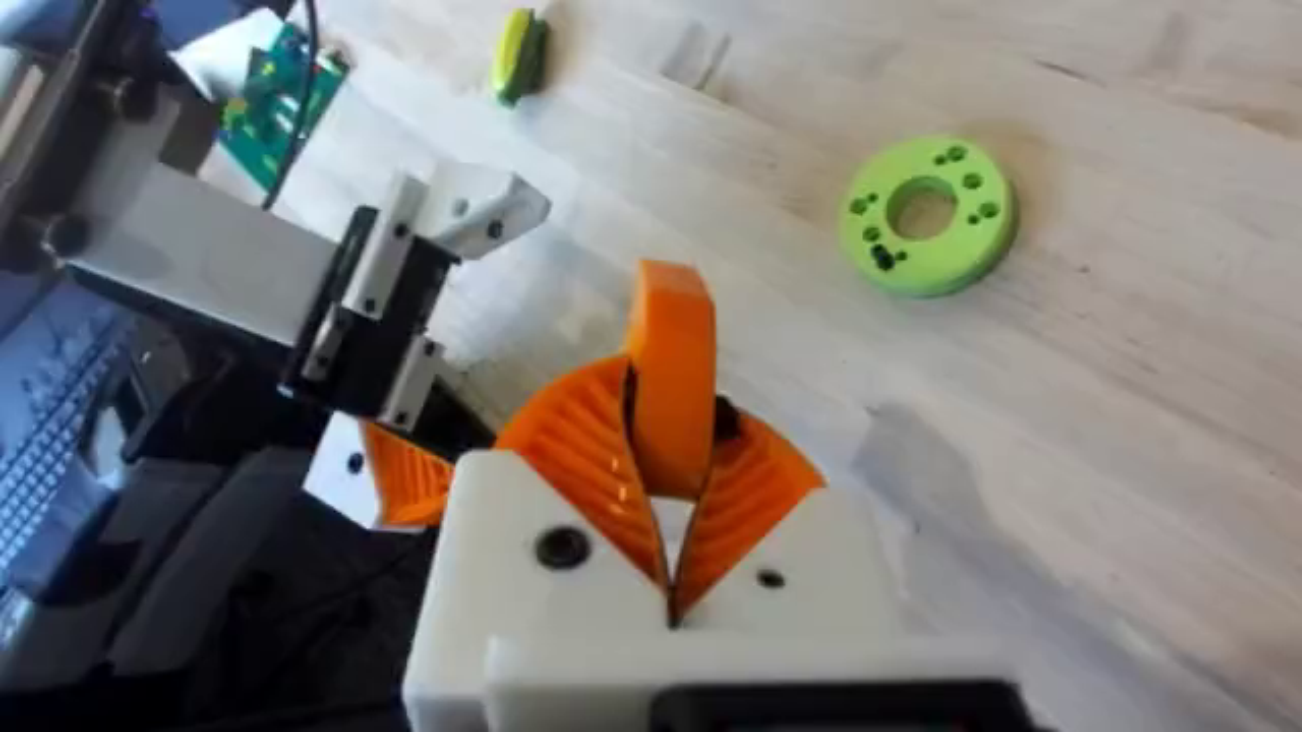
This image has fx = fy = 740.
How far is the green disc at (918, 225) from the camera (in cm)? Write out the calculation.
Physical size ~ 8.6 cm
Opposite edges: (868, 276), (988, 157)
Size in the image = sqrt((988 - 868)**2 + (276 - 157)**2) = 169 px
Depth = focal length * physical size / size in the image = 740 * 8.6 / 169 = 37.7 cm
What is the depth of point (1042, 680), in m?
0.34
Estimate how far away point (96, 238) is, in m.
0.31
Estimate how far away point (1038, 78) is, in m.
0.41
